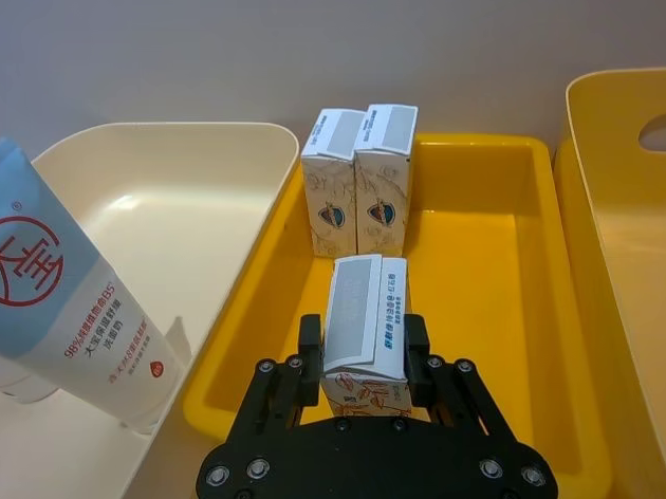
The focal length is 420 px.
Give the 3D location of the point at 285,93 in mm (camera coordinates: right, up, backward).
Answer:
(-38, 126, -334)

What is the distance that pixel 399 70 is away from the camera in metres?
0.299

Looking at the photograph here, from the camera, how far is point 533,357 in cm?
24.5

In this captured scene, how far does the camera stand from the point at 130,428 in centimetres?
26.0

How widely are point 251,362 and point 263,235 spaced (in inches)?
3.07

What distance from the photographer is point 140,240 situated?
392mm

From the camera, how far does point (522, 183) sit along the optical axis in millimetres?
313

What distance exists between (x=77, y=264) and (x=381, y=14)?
237 mm

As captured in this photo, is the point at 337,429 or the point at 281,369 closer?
the point at 337,429

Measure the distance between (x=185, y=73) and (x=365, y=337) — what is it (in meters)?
0.290

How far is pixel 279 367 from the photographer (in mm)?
149

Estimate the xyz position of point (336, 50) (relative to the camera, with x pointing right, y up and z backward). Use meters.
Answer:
(0.003, 0.144, -0.298)

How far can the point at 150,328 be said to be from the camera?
23.8 centimetres

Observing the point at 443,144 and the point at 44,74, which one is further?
the point at 44,74

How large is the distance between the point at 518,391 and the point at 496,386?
1.3cm

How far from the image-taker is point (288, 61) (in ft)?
1.031

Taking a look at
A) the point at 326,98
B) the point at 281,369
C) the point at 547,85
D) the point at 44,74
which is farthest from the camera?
the point at 44,74

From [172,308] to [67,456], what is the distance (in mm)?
117

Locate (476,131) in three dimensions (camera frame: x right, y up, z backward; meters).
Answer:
(0.110, 0.091, -0.318)

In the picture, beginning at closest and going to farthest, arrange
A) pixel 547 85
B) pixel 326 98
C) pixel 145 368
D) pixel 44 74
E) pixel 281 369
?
pixel 281 369 → pixel 145 368 → pixel 547 85 → pixel 326 98 → pixel 44 74

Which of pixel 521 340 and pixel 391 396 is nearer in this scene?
pixel 391 396

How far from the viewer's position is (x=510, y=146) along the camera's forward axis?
0.989 ft

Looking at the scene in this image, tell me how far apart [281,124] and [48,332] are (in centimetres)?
24.0
